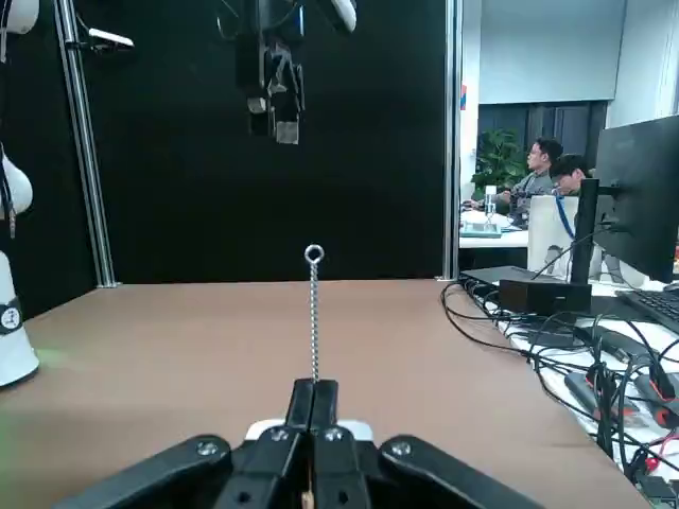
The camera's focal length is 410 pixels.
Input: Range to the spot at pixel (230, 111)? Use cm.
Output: 124 cm
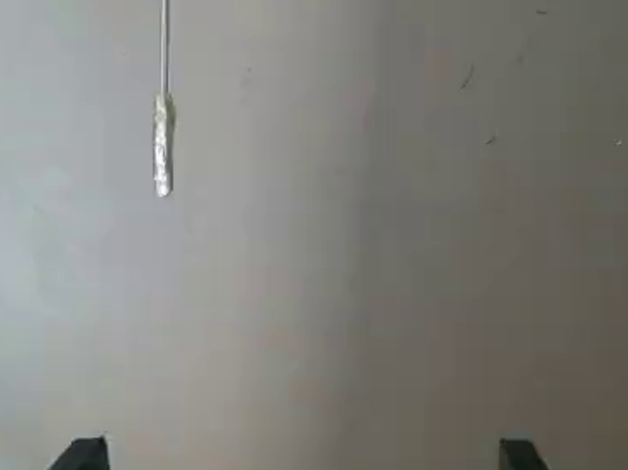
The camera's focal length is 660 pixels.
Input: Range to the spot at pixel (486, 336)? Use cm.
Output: 60 cm
